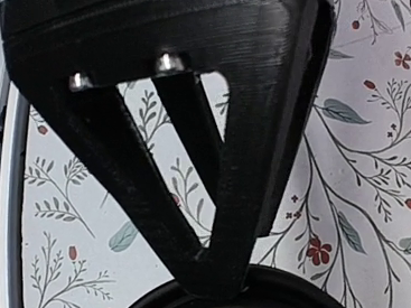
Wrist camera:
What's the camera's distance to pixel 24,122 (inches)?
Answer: 9.9
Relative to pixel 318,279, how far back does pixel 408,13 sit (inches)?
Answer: 1.9
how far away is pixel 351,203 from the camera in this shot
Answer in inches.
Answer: 8.4
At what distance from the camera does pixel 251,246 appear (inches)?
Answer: 3.4
